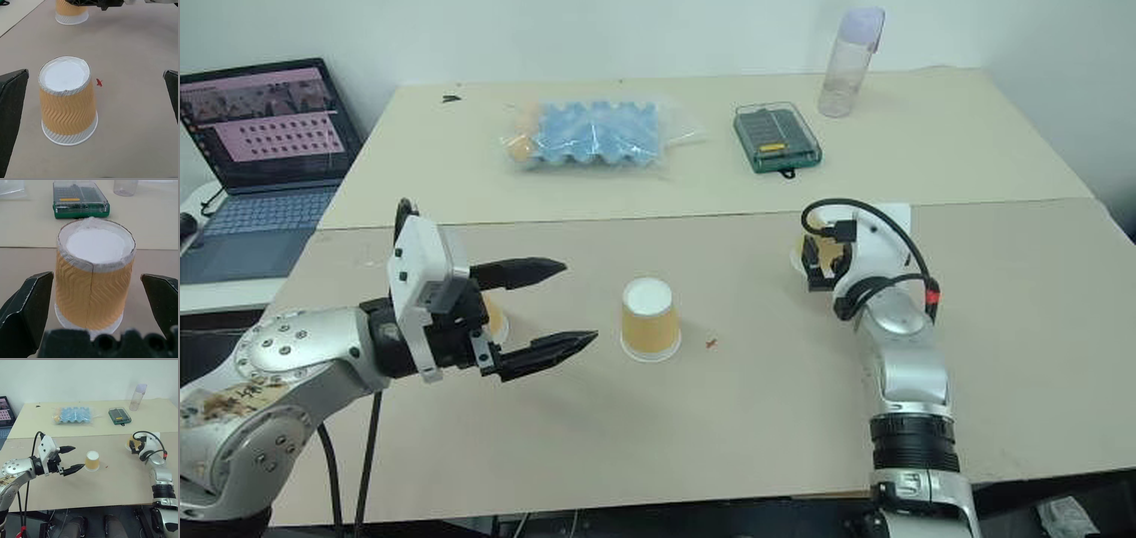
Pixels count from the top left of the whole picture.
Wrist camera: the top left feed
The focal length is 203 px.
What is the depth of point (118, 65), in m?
0.312
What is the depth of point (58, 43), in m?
0.363
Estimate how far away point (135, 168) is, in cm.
20.2
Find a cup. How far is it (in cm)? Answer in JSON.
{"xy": [67, 101], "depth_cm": 18.6}
